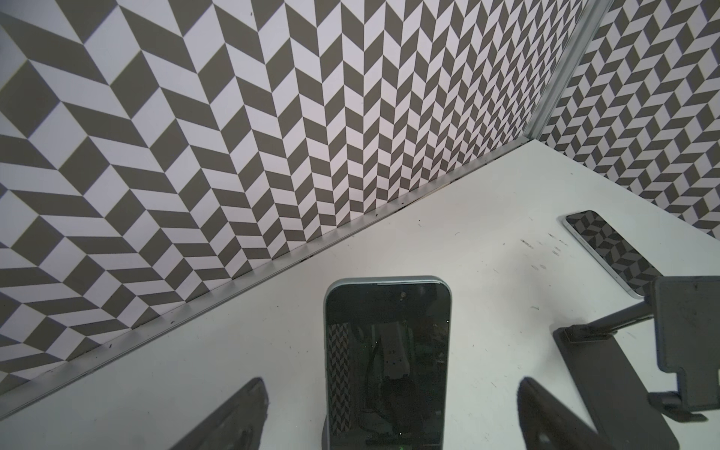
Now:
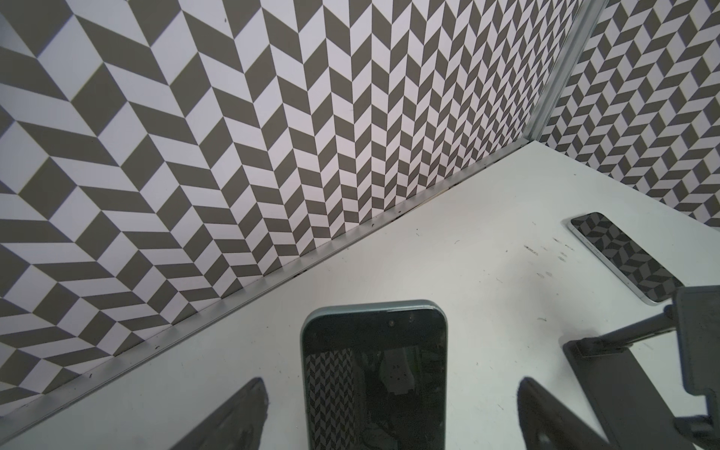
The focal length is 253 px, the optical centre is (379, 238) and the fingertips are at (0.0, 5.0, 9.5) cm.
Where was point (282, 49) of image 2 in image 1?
[301, 43]
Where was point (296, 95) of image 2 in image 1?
[311, 87]
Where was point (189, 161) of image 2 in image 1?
[211, 145]
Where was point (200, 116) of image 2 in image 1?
[223, 103]
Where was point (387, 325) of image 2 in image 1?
[399, 296]
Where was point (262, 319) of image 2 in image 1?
[272, 299]
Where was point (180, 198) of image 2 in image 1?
[201, 180]
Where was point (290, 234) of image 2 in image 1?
[298, 220]
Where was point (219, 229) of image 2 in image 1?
[234, 212]
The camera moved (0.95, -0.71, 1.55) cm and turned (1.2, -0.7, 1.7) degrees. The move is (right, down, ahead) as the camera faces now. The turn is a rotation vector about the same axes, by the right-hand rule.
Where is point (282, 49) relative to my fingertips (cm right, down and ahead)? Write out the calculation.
Match in image 1: (301, 43)
Lens distortion: small
With the camera's turn undone = (301, 43) rotated by (-1.2, 0.7, -1.7) degrees = (300, 54)
Shift in x = 300 - 282 = 18 px
Pixels from centre = 300 - 379 = -79 px
Depth = (focal length · move right - pixels from centre · move ahead) / shift = (253 · 0.95 - (-79) · 1.55) / 18 = (240.35 - (-122.45)) / 18 = 362.8 / 18 = 20.2 cm
Right of the camera ≈ -7.8 cm
Down from the camera ≈ -14.3 cm
Offset = (right, down, depth) - fingertips = (-7.8, -14.3, 20.2) - (0.0, 5.0, 9.5) = (-7.8, -19.3, 10.7) cm
Between the fingers? no
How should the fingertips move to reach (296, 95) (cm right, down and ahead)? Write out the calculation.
Match in image 1: (311, 87)
Lens distortion: small
With the camera's turn undone = (311, 87) rotated by (-1.2, 0.7, -1.7) degrees = (311, 97)
Shift in x = 311 - 296 = 15 px
Pixels from centre = 311 - 379 = -68 px
Depth = (focal length · move right - pixels from centre · move ahead) / shift = (253 · 0.95 - (-68) · 1.55) / 15 = (240.35 - (-105.4)) / 15 = 345.75 / 15 = 23.1 cm
Right of the camera ≈ -7.6 cm
Down from the camera ≈ -12.4 cm
Offset = (right, down, depth) - fingertips = (-7.6, -12.4, 23.1) - (0.0, 5.0, 9.5) = (-7.6, -17.4, 13.6) cm
Between the fingers? no
